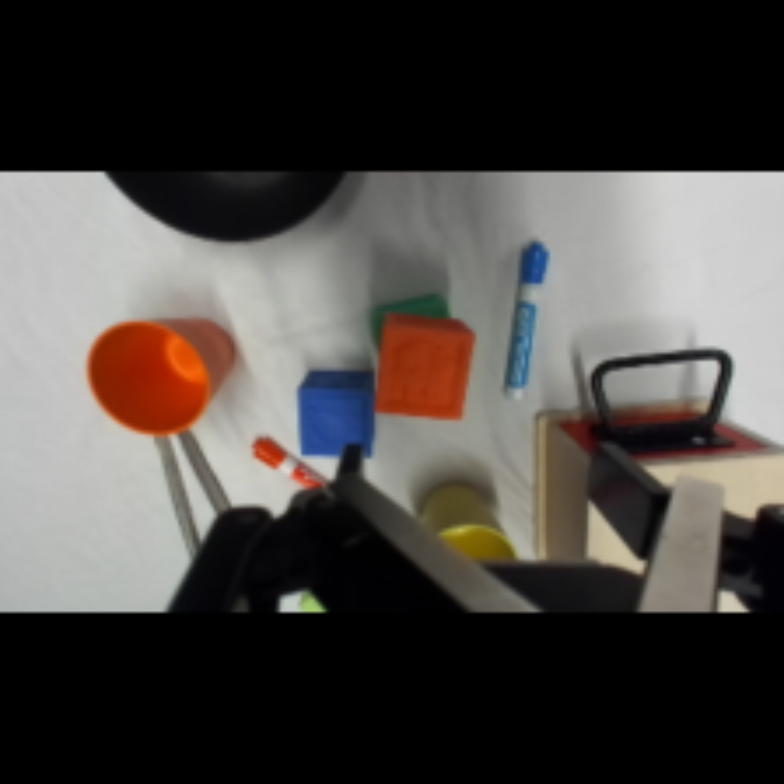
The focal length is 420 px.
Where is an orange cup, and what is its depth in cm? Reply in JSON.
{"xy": [148, 376], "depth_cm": 32.7}
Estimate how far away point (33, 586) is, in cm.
42.7
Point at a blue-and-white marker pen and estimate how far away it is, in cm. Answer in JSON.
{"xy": [537, 257], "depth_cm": 31.6}
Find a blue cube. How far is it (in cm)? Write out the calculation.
Position in the image: (337, 411)
Edge pixels: (302, 414), (372, 414)
Size in the image = 372 − 302 = 70 px
Real size ≈ 5.3 cm
Depth = focal length × real size / size in the image = 420 × 5.3 / 70 = 31.8 cm
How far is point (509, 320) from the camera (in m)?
0.344
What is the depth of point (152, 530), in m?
0.408
